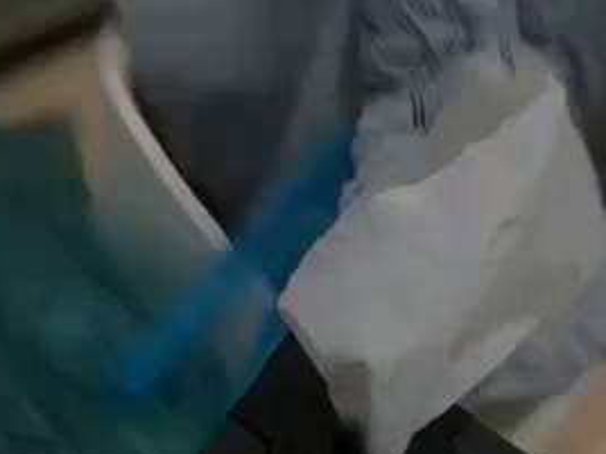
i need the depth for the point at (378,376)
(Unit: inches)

~3.0 inches

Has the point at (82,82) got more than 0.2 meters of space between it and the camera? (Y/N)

Y

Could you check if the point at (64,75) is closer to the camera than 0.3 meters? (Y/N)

N

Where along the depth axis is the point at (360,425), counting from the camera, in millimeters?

~78 millimeters

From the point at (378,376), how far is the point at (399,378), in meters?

~0.002 meters

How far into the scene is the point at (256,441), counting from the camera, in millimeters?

~69 millimeters

